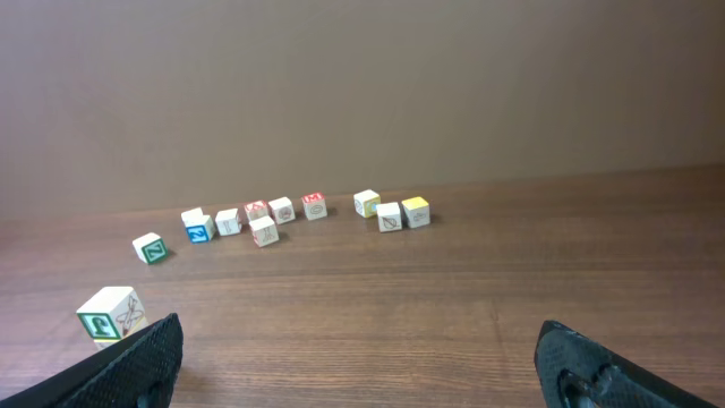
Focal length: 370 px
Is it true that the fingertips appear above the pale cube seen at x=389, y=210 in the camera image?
No.
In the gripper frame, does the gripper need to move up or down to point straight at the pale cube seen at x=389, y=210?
Go down.
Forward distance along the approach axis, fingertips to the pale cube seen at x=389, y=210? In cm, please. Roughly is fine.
It's 38 cm.
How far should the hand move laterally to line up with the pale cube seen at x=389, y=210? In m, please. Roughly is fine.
Just about 0.04 m right.
